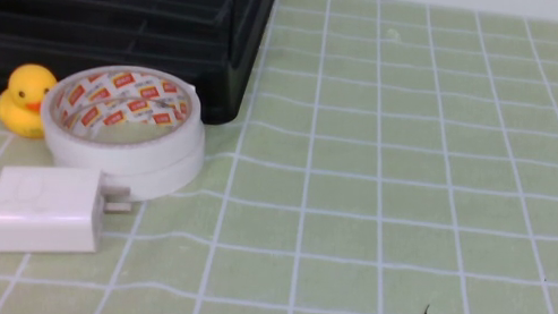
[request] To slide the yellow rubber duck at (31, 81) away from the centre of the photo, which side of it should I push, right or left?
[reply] right
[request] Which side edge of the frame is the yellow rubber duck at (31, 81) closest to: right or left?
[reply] left
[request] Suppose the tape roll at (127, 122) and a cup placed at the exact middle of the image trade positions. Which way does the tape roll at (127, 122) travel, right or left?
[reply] right
